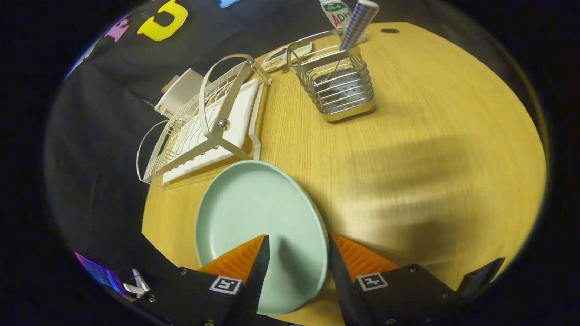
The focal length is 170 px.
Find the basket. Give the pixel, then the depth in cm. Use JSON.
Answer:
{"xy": [337, 80], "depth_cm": 15.5}

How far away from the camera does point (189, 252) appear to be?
0.763 ft

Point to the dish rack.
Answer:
(208, 120)

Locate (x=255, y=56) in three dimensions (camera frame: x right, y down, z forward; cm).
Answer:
(-16.0, -54.4, 61.4)

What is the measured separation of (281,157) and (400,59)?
29.2cm

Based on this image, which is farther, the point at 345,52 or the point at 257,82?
the point at 257,82

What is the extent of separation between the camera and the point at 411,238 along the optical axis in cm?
10.0

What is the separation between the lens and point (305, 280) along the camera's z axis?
4.64 inches

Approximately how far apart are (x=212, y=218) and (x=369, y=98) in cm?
27.2

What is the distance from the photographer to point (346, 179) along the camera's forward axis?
0.163m

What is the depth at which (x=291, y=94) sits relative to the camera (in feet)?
0.973

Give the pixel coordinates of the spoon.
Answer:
(357, 22)

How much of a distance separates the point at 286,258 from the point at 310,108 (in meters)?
0.230

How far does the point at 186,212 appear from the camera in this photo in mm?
294

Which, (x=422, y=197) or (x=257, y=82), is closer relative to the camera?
(x=422, y=197)

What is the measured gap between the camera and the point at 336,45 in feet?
1.053

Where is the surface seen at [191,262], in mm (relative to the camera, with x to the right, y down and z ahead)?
(-179, 198, 219)

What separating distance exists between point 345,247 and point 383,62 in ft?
1.072

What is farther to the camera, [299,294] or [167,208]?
[167,208]

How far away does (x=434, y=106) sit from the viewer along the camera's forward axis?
141 millimetres

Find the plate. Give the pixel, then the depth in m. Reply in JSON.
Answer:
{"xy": [256, 220], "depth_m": 0.186}
